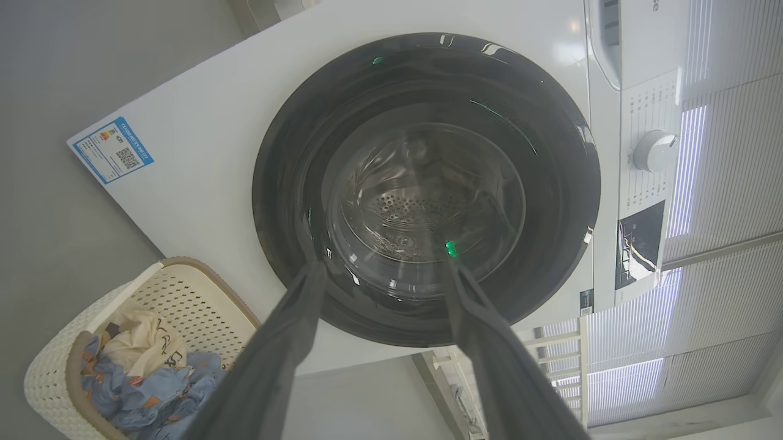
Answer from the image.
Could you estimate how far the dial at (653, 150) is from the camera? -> 37.7 centimeters
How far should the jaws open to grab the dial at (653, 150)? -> 4.8 centimeters
